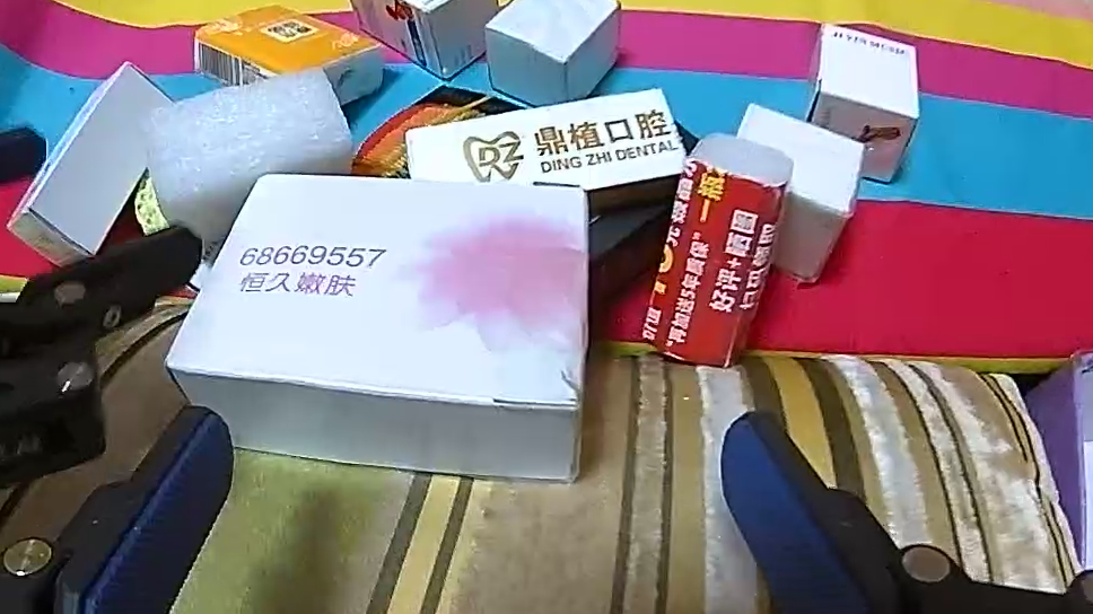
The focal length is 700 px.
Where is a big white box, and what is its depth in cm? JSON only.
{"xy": [431, 351], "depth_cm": 13.5}
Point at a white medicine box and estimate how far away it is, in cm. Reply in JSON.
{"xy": [865, 76], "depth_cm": 22.1}
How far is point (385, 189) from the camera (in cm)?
17.1
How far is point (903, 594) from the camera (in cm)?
6.2
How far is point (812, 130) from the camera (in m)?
0.211
